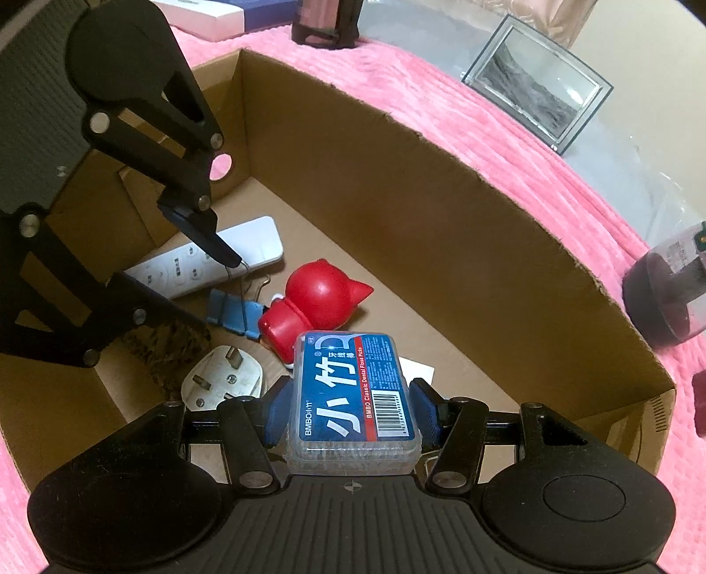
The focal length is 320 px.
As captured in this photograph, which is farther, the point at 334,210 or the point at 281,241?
the point at 281,241

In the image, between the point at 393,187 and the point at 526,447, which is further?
the point at 393,187

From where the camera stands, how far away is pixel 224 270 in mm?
215

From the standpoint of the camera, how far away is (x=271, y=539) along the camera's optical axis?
38 millimetres

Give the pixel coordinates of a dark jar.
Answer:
[661, 300]

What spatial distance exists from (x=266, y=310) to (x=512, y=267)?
0.497 feet

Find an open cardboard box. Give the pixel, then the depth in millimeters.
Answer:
[396, 213], 180 millimeters

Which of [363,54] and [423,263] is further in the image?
[363,54]

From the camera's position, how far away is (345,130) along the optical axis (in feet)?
0.523

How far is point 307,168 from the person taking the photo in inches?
8.14

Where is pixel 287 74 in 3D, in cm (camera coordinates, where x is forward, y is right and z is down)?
(15.3, -3.6, -13.1)

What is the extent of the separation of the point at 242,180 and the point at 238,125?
0.061m

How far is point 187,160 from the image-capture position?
4.58 inches

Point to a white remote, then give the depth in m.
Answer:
(198, 264), 0.215 m

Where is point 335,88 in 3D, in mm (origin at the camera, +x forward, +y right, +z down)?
(144, -8, -111)

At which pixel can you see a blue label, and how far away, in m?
(353,394), 0.136 m

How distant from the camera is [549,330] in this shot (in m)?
0.151

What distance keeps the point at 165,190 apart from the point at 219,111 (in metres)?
0.115

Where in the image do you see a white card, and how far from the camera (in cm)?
(419, 368), 21.4 cm

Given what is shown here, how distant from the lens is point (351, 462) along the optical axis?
0.115 metres

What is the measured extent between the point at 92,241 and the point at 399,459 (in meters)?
0.229

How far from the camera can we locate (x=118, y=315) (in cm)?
10.4

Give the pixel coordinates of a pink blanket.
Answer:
(507,145)
